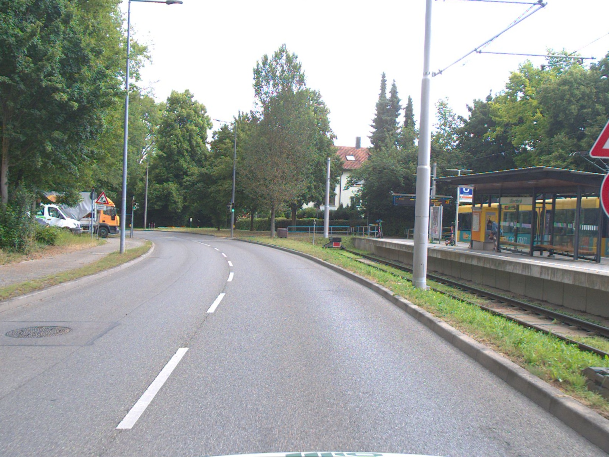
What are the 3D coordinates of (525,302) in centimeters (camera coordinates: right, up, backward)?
(633, -201, -1762)

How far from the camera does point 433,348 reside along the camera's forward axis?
7.80 m

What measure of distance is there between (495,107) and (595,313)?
47.9 m

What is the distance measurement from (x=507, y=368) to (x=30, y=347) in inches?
220

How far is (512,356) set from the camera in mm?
6847

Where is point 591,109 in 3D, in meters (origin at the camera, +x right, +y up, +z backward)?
(20.12, 7.97, -43.09)

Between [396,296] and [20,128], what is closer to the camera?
[396,296]

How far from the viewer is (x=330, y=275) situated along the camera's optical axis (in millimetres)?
18997

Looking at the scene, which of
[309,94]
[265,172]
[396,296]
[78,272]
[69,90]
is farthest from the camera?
[265,172]

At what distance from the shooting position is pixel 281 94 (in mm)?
50075

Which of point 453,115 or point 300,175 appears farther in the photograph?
point 453,115

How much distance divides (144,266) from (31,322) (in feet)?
41.6

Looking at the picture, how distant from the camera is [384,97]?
66.1m

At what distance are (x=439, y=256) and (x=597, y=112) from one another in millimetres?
23144

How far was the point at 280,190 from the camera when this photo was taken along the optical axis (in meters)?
48.9

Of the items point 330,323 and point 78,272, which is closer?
point 330,323

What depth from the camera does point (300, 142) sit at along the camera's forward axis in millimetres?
47670

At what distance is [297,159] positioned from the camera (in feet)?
166

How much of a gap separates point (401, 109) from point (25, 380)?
201 feet

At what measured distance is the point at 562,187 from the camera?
2223 centimetres

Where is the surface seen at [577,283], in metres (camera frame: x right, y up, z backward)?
(6.78, -1.29, -15.30)

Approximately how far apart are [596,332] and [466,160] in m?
50.4

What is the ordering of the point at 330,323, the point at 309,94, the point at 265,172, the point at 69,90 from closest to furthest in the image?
the point at 330,323, the point at 69,90, the point at 309,94, the point at 265,172
